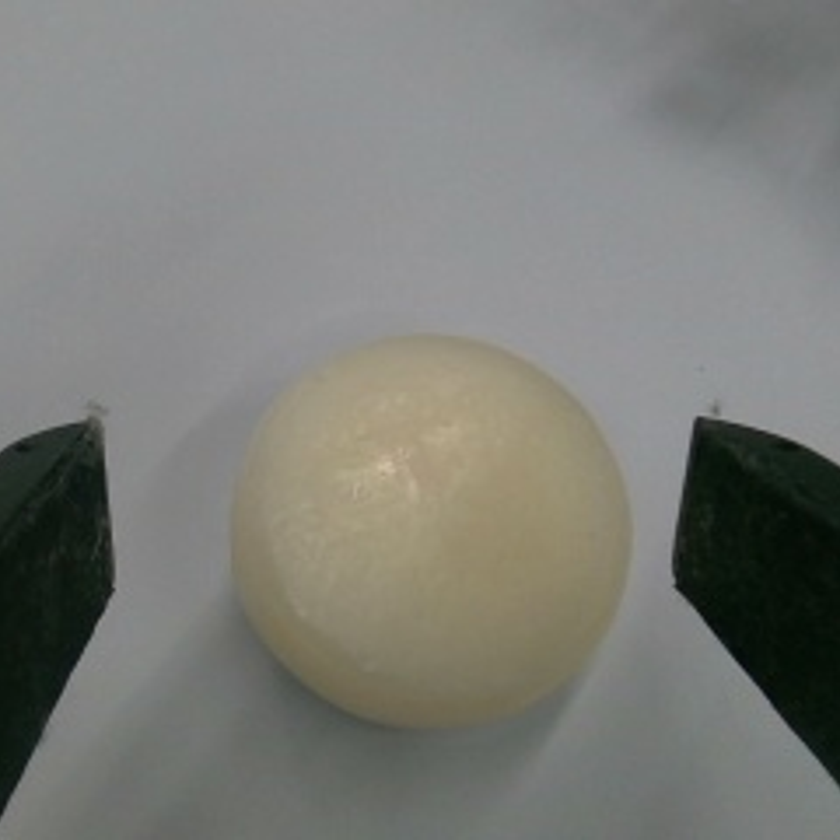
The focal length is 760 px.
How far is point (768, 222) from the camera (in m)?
0.194
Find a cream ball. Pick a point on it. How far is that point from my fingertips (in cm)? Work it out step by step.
Where the fingertips would meet: pixel (380, 470), depth ≈ 11.4 cm
Cream ball: pixel (432, 530), depth ≈ 11.8 cm
Forward = object depth − fingertip depth = 11.8 − 11.4 = 0.4 cm
Right of the fingertips ≈ 0.8 cm
Down from the fingertips ≈ 1.0 cm
Straight-line distance = √(forward² + right² + down²) = √(0.4² + 0.8² + 1.0²) = 1.3 cm
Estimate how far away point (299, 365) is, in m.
0.173
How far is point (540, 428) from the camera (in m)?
0.126
